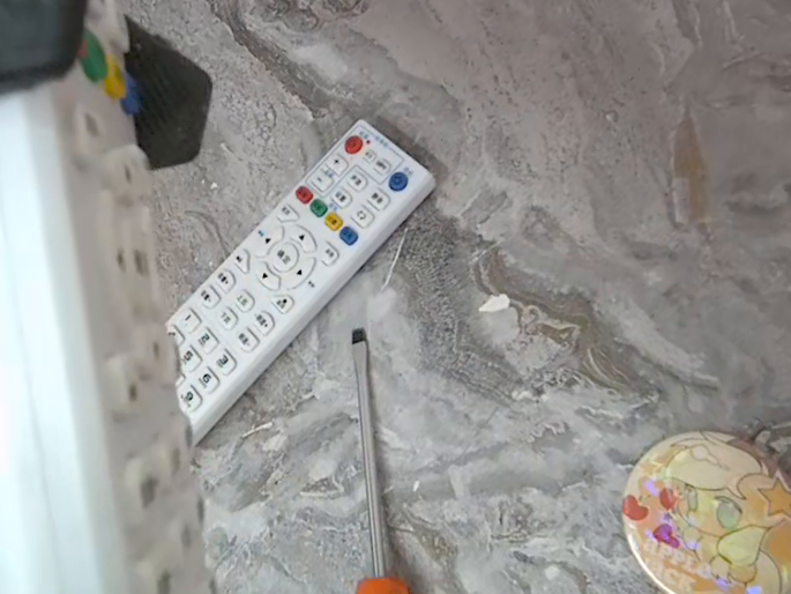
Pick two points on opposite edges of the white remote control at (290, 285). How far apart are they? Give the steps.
Actual size: about 4.9 cm
Edge pixels: (244, 242), (319, 313)
Apparent size = sqrt((319 - 244)^2 + (313 - 242)^2) = 103 px
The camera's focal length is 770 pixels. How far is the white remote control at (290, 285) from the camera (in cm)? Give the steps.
Depth = focal length * actual size / apparent size = 770 * 4.9 / 103 = 36.6 cm
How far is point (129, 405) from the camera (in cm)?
9.3
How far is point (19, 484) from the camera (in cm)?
8.7
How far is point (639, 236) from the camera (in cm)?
31.9
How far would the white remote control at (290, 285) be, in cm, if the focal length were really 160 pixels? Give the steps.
Depth = focal length * actual size / apparent size = 160 * 4.9 / 103 = 7.6 cm
